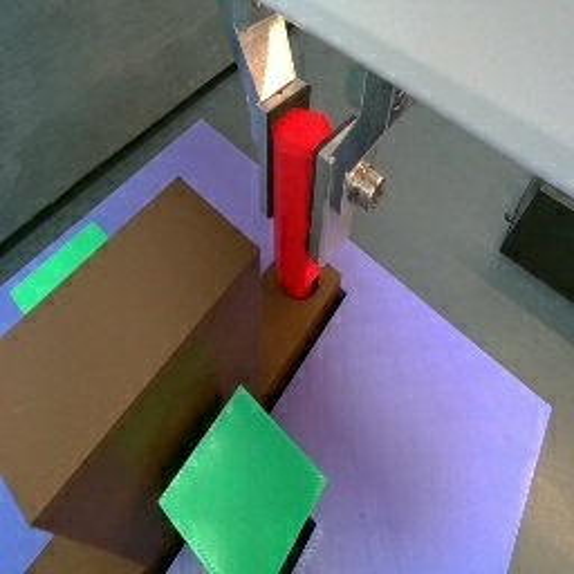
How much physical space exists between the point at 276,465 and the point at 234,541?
0.015 m

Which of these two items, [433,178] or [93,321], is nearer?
[93,321]

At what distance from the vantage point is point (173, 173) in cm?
20.9

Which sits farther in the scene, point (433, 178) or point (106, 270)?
point (433, 178)

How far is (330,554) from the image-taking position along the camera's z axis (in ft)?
0.414

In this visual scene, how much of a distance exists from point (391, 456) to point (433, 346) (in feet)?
0.155

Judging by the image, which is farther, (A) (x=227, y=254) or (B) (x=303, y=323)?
(B) (x=303, y=323)

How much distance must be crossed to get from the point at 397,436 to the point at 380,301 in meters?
0.051

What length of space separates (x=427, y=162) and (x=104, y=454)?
30.9 centimetres

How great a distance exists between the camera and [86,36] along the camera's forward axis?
0.882 ft

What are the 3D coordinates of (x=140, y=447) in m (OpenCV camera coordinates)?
(-0.030, 0.025, 0.075)

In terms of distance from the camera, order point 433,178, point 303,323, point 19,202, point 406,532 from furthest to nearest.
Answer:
point 433,178 > point 19,202 > point 303,323 > point 406,532

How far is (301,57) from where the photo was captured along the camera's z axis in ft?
1.219

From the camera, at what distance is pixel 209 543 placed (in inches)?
2.98

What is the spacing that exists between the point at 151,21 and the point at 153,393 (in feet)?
1.001

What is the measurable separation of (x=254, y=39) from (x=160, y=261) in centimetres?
7.3

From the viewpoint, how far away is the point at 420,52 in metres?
0.062

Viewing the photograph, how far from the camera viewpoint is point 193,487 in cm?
8.0

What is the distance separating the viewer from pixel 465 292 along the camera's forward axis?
24.7 cm

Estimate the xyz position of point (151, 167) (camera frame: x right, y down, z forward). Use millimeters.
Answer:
(-78, -55, 211)

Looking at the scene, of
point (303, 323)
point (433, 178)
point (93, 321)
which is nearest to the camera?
point (93, 321)

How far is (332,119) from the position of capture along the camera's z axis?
1.069 ft

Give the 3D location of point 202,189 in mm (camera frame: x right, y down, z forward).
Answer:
(-45, -44, 204)
